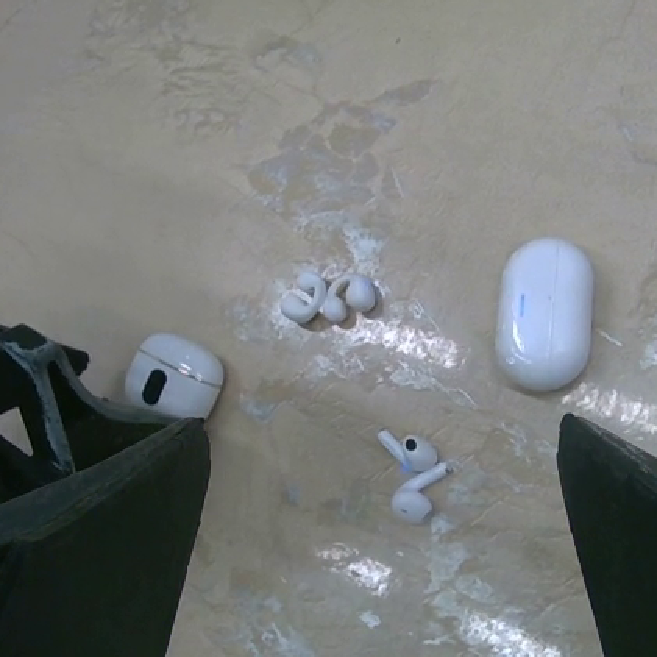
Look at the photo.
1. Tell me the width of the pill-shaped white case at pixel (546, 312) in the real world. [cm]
4.0
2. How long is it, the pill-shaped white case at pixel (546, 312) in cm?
6.7
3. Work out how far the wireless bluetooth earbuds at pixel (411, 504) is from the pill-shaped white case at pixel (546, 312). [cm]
10.2
